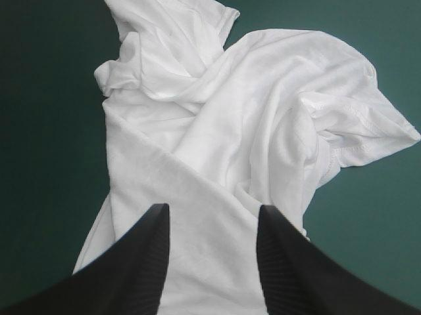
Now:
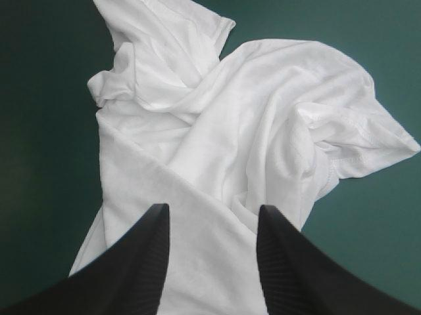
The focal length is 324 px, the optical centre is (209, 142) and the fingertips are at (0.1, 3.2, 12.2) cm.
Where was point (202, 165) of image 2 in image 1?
[207, 153]
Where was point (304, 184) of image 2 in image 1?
[306, 171]
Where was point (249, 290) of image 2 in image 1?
[252, 273]
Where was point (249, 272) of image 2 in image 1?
[252, 256]
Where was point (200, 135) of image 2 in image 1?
[204, 124]
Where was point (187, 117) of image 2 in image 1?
[191, 107]
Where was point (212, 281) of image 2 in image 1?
[217, 264]
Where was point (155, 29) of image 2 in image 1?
[160, 19]
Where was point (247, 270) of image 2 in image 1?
[250, 254]
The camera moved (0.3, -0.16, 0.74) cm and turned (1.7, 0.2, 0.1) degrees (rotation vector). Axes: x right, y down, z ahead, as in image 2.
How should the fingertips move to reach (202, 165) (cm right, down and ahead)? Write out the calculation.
In image 1: (207, 153)
Lens distortion: small
Corrected for the turn = (207, 153) rotated by (-1.7, -0.2, -0.1) degrees = (206, 163)
Disparity in x = 206 − 202 = 4 px, too small to triangulate
Estimated depth ≈ 31.1 cm
Right of the camera = (x − centre x) × depth / focal length = (202 − 209) × 31.1 / 324 = -0.7 cm
Down from the camera = (y − centre y) × depth / focal length = (165 − 142) × 31.1 / 324 = 2.2 cm
Offset = (right, down, depth) − fingertips = (-0.7, 2.2, 31.1) − (0.1, 3.2, 12.2) = (-0.8, -1.0, 18.9) cm
Between the fingers? no
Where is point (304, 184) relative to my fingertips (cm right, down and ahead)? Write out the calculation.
In image 1: (306, 171)
Lens distortion: small
Corrected for the turn = (306, 171) rotated by (-1.7, -0.2, -0.1) degrees = (305, 181)
Disparity in y = 181 − 184 = -3 px, too small to triangulate
Estimated depth ≈ 28.5 cm
Right of the camera = (x − centre x) × depth / focal length = (304 − 209) × 28.5 / 324 = 8.4 cm
Down from the camera = (y − centre y) × depth / focal length = (184 − 142) × 28.5 / 324 = 3.7 cm
Offset = (right, down, depth) − fingertips = (8.4, 3.7, 28.5) − (0.1, 3.2, 12.2) = (8.3, 0.5, 16.3) cm
Between the fingers? no
